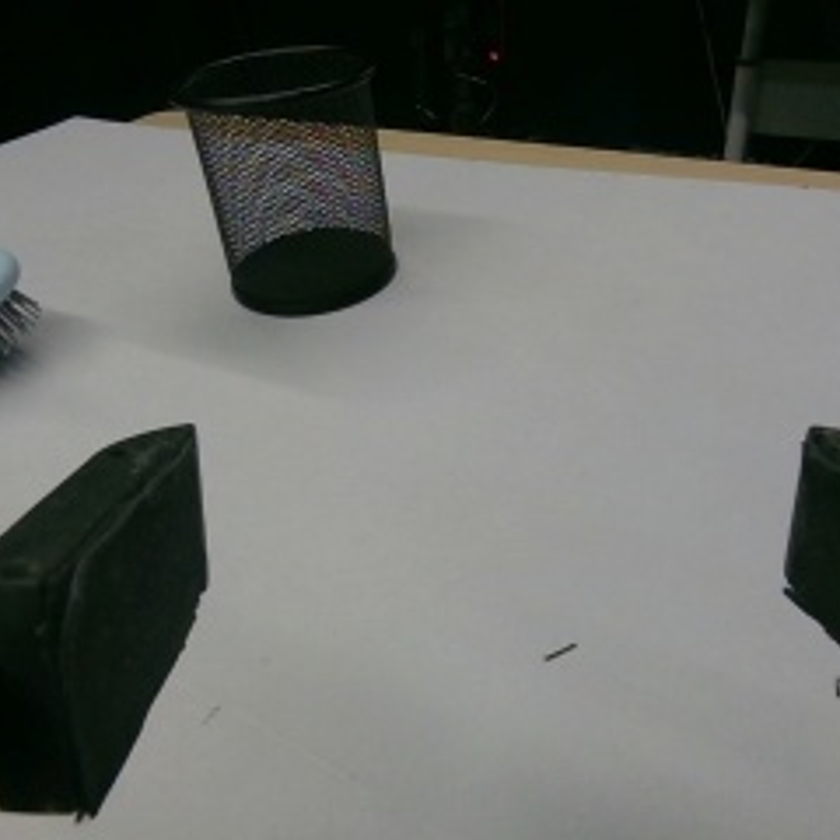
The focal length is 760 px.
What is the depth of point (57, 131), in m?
0.64
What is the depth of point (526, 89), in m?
1.87
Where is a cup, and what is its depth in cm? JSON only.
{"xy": [278, 103], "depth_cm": 29.5}
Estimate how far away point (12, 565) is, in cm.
6.2
